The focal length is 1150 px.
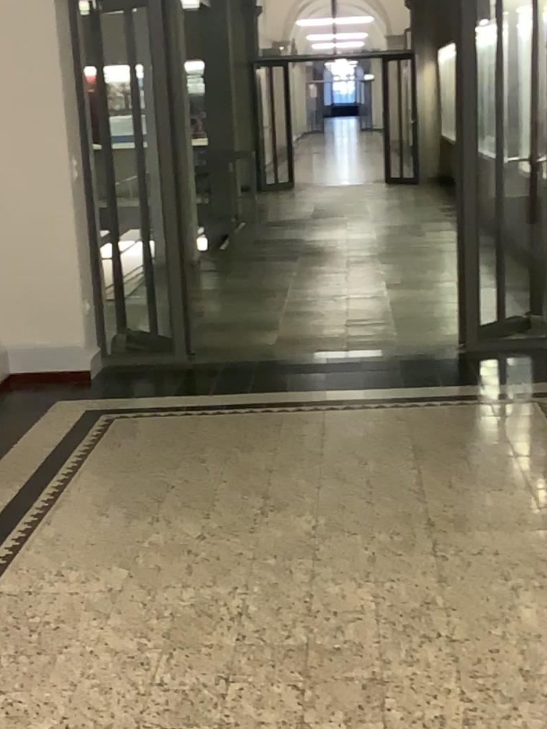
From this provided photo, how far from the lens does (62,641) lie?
3280 millimetres

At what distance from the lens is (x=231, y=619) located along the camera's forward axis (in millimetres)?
3368

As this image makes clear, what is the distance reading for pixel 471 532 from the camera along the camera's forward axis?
12.8 feet

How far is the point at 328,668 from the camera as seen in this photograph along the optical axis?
3.05 meters

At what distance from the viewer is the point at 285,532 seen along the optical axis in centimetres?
401

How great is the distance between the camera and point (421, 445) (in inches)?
192
